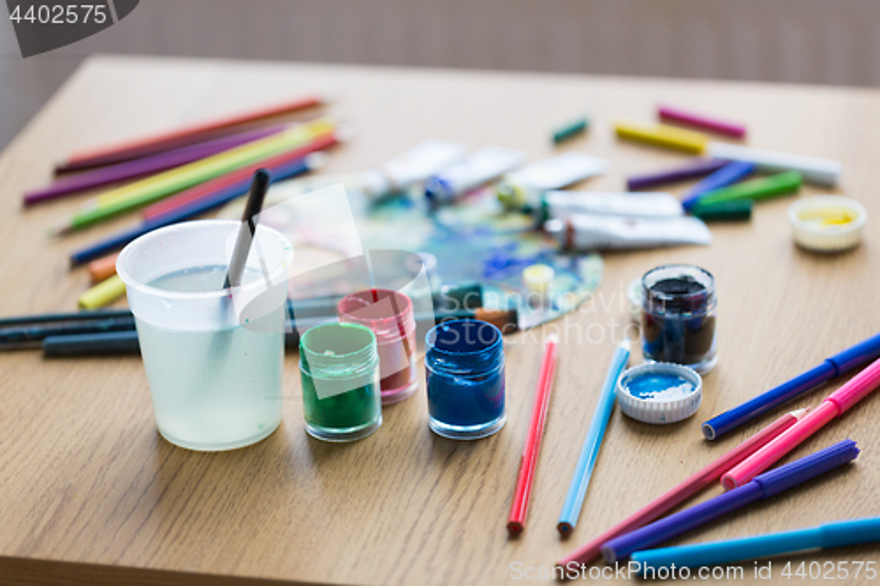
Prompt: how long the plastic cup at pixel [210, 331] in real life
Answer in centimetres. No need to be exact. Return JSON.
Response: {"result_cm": 9}

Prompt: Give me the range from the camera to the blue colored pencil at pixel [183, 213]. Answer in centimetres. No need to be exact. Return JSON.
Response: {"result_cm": 75}

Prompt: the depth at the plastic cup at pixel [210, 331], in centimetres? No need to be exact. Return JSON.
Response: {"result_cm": 56}

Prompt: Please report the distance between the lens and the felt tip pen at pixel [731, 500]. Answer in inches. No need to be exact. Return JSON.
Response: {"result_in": 22}

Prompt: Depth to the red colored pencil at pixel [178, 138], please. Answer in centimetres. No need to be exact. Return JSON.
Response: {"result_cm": 84}

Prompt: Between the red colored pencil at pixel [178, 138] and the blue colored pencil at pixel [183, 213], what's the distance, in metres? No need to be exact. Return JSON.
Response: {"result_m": 0.10}

